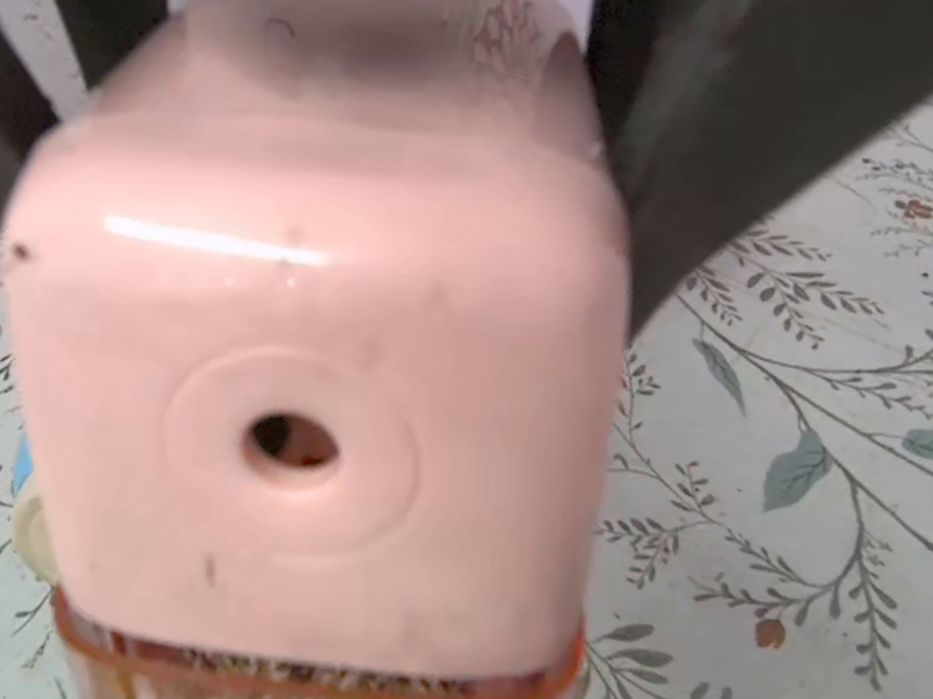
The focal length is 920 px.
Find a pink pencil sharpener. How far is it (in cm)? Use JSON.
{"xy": [319, 273], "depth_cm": 6.9}
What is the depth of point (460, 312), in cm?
6.9
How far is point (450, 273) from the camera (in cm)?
6.8
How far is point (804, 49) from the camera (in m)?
0.061
